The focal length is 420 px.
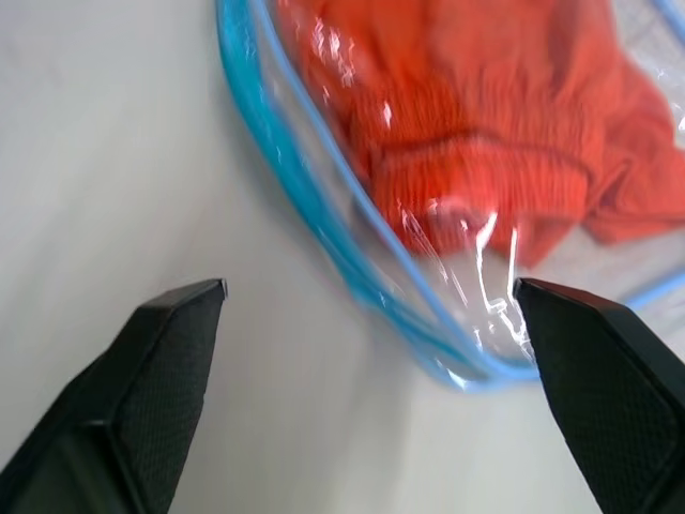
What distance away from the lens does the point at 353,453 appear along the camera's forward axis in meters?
0.146

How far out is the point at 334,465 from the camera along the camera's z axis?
143mm

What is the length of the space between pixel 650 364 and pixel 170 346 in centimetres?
7.4

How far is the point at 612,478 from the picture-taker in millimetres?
67

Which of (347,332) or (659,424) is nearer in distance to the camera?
(659,424)

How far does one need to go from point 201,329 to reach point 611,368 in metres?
0.075

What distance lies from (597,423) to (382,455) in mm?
92

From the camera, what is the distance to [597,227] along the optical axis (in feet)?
0.585

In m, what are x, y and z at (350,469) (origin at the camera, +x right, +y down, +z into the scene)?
(0.005, 0.073, 0.143)

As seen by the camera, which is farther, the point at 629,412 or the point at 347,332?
the point at 347,332

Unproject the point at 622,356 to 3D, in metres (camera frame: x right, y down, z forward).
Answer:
(0.044, 0.016, 0.065)

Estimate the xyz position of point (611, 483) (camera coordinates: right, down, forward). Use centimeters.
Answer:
(4.4, 3.7, 6.7)

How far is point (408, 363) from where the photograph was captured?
0.163 metres

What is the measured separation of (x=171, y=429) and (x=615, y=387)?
72 millimetres

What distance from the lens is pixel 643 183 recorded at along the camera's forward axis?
0.595 ft

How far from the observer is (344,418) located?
151 millimetres

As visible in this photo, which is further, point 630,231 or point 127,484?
point 630,231

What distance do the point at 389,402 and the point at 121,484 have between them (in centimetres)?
11.2

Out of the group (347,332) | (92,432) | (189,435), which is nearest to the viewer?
(92,432)

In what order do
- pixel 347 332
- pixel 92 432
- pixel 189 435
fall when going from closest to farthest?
1. pixel 92 432
2. pixel 189 435
3. pixel 347 332

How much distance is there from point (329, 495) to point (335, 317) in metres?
0.061

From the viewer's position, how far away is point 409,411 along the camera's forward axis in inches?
6.12

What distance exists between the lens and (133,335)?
0.067m
